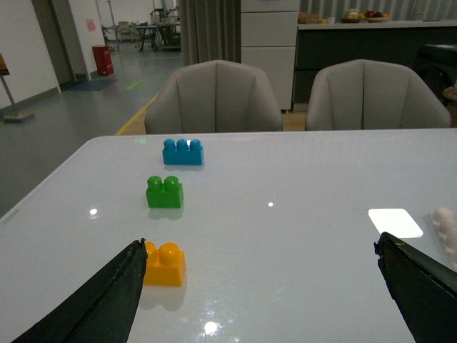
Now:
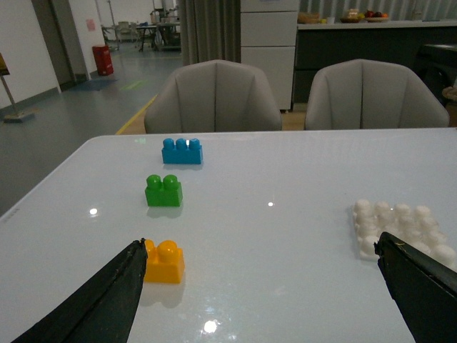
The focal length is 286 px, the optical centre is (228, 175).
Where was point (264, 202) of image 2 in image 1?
[265, 203]
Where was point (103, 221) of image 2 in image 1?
[103, 223]
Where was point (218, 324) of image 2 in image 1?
[220, 327]
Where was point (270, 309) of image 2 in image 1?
[272, 312]
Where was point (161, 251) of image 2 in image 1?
[162, 253]
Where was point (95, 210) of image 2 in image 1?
[95, 211]
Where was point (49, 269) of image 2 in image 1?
[49, 271]
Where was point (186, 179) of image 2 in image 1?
[187, 180]
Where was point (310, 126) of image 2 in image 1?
[312, 126]
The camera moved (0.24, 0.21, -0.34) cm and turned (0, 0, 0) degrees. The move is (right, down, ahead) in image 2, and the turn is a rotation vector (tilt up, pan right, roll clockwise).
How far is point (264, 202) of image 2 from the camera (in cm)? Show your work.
Match in image 1: (265, 203)
Lens distortion: small
Without the rotation = (265, 203) rotated by (0, 0, 0) degrees = (265, 203)
Shift in x = 265 - 264 = 1 px, too small to triangulate
Depth ~ 56.1 cm
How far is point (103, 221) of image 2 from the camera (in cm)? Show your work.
Match in image 1: (103, 223)
Lens distortion: small
Without the rotation = (103, 223) rotated by (0, 0, 0) degrees = (103, 223)
Shift in y = 223 - 221 = 2 px, too small to triangulate
Depth ~ 52.3 cm
